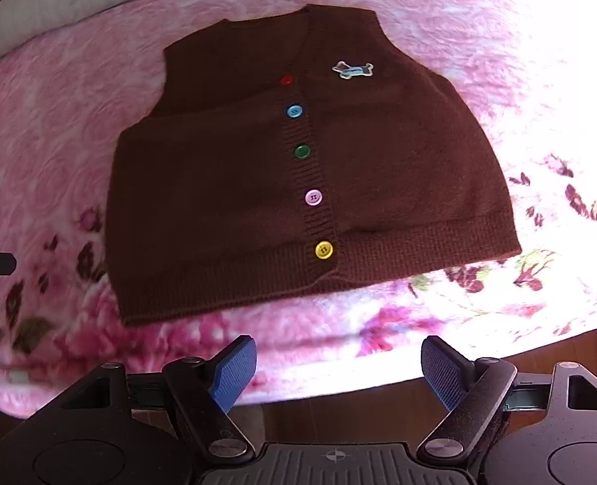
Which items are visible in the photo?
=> A sleeveless knit garment with colourful buttons and a small badge, a floral cover beneath it, and part of a gripper are visible.
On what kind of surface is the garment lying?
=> A pink and white floral cloth
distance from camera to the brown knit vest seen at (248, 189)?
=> Depth: 0.398 meters.
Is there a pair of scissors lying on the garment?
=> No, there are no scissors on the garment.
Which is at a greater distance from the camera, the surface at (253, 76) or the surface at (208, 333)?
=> The surface at (253, 76) is the more distant one.
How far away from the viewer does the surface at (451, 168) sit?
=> About 0.389 meters from the camera.
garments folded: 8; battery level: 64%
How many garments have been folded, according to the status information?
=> 8 garments
